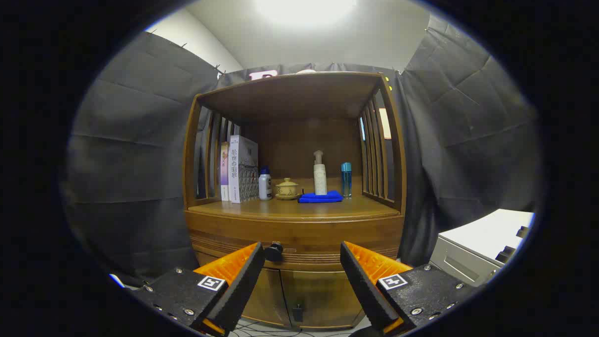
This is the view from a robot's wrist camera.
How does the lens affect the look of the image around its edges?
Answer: Fisheye curve with black corners
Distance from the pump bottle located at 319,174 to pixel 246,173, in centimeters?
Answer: 25.3
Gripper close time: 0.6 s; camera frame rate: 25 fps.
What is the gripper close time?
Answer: The gripper close time is 0.6 s.
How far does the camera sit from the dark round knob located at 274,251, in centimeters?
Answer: 27.8
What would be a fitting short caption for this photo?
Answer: Gripper facing a wooden cabinet
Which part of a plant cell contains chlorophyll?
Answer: Chlorophyll is found in the chloroplasts.
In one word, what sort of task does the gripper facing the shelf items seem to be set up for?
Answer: Tidying
